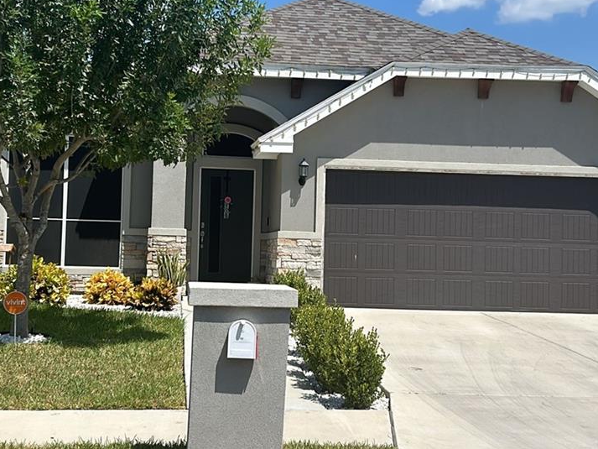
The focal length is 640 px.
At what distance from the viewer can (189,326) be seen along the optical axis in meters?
9.08

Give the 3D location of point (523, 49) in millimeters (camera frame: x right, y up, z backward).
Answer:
(4577, 3573, -13140)

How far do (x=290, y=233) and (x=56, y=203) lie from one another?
4.50m

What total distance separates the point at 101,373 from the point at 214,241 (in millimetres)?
7679

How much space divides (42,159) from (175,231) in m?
3.80

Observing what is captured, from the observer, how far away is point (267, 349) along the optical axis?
424 centimetres

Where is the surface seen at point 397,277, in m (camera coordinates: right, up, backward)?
(1.79, -0.97, -11.74)

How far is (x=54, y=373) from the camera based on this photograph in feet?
21.2

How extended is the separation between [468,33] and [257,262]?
665 cm

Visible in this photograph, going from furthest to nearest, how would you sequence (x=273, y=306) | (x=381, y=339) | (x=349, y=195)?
(x=349, y=195) → (x=381, y=339) → (x=273, y=306)

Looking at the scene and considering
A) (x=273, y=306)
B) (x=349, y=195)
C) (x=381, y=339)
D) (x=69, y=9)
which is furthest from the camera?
(x=349, y=195)

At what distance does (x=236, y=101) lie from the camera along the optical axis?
878 cm

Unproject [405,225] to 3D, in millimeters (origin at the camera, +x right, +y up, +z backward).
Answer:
(1955, -15, -11792)

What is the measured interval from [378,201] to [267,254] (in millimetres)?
2482

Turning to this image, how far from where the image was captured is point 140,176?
1224cm

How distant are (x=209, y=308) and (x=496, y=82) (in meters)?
9.35

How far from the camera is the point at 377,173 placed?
11.8 meters

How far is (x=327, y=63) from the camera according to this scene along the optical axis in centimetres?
1226

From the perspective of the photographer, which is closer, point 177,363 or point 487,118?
point 177,363

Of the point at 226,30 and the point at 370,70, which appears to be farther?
the point at 370,70

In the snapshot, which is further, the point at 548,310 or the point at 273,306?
the point at 548,310

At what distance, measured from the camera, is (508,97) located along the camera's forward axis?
11.9 metres

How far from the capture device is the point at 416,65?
11260 millimetres
